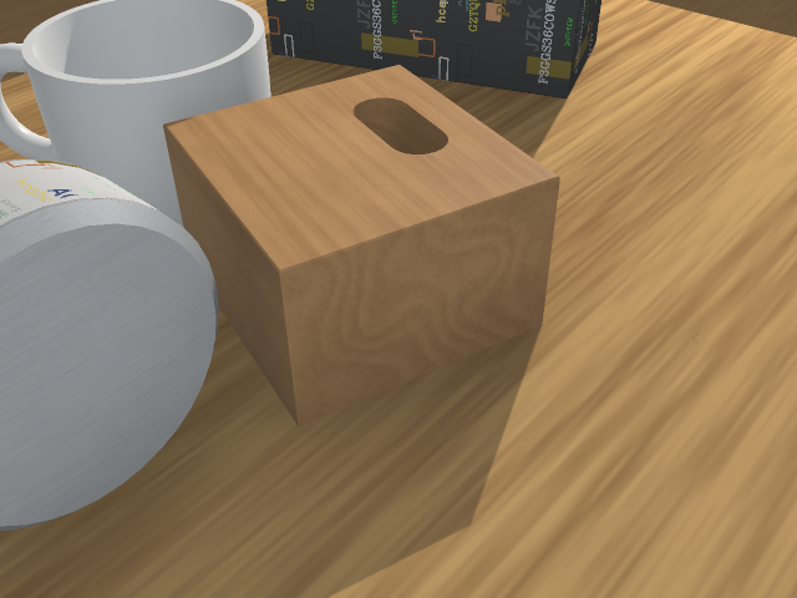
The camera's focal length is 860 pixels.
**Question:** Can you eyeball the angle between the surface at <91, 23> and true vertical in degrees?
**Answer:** 0

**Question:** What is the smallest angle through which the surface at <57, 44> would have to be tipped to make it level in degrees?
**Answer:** 90

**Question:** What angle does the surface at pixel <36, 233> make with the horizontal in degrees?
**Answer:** 45

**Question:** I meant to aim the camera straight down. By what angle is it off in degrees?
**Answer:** 51

